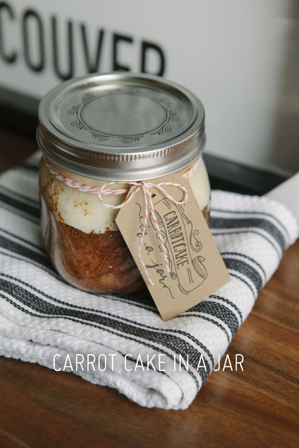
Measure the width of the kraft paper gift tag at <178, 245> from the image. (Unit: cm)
4.1 centimetres
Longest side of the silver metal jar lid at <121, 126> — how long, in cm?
8.4 centimetres
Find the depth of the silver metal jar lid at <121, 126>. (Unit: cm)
38.1 centimetres
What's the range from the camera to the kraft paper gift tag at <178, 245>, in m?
0.388 metres
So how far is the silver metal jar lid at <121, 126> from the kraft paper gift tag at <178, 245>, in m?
0.068 metres
